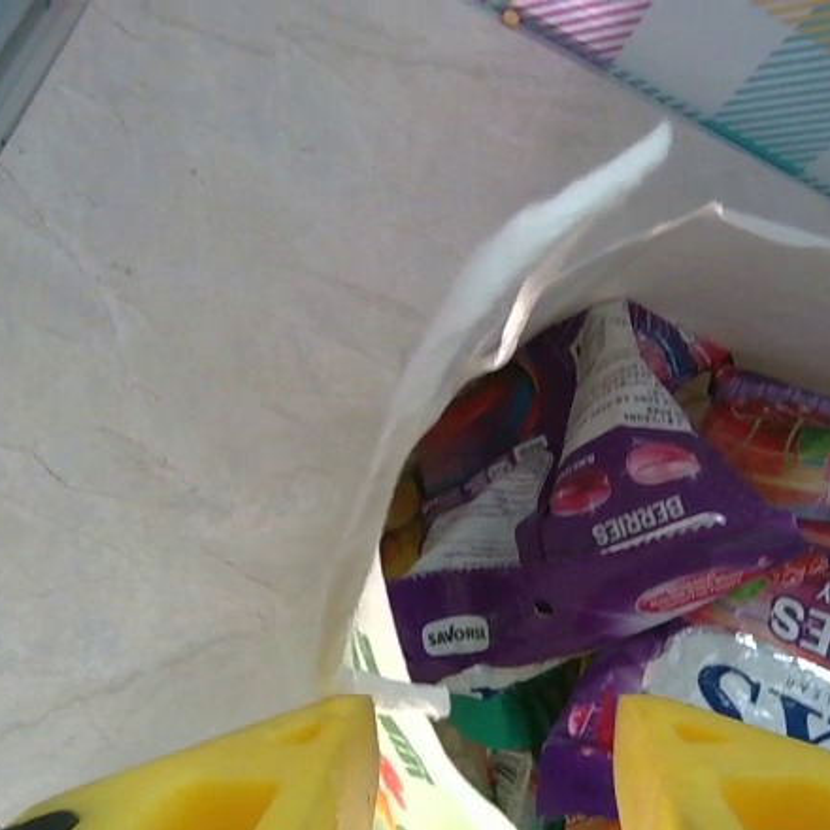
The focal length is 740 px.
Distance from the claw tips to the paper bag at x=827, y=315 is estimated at 18 cm.
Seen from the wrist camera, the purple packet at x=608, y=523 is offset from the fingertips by 3 cm to the right.
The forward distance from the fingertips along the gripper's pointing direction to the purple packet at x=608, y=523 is 9 cm.
